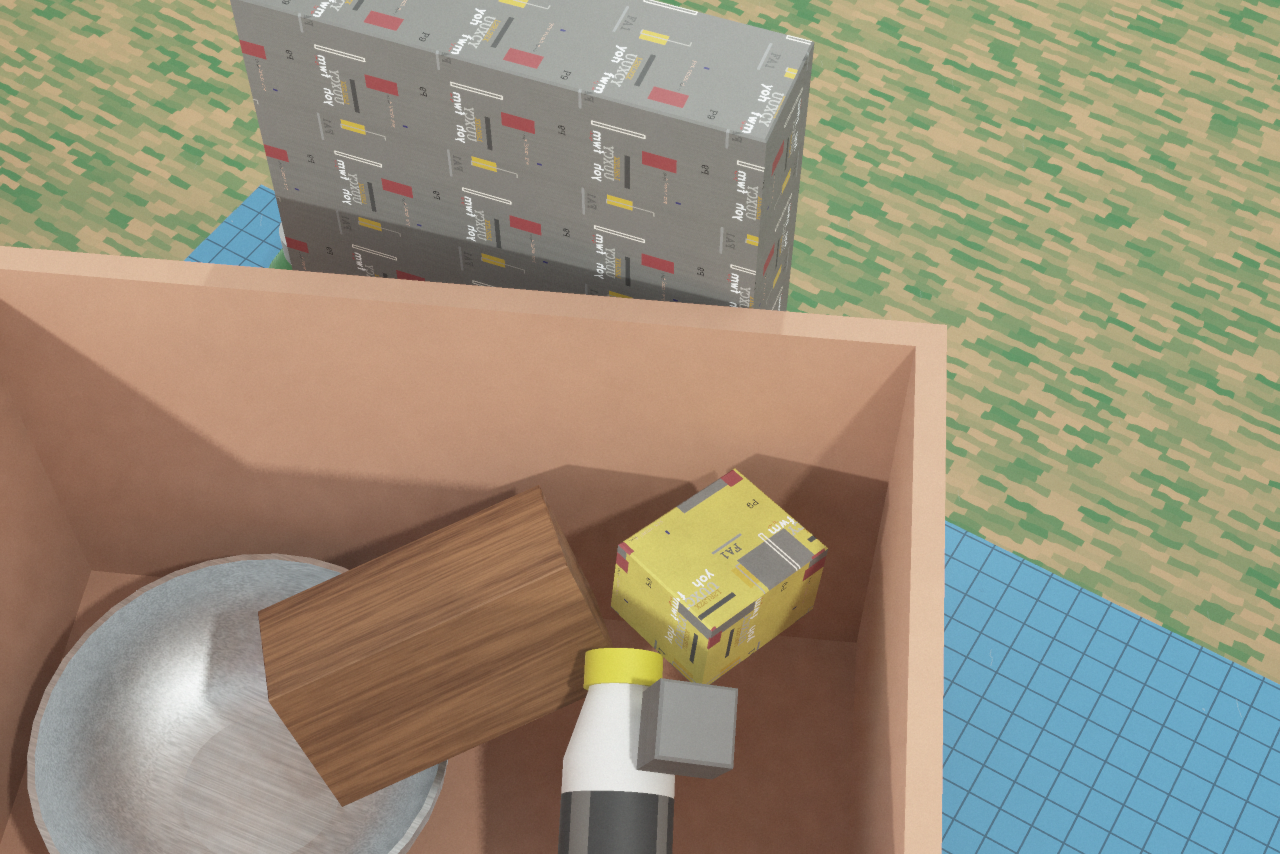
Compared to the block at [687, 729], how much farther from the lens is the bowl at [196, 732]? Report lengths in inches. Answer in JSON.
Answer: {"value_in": 6.0}
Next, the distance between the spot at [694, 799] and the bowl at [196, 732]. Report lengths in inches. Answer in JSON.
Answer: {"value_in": 8.7}
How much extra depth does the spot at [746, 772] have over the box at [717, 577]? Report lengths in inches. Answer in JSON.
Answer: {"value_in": 4.8}
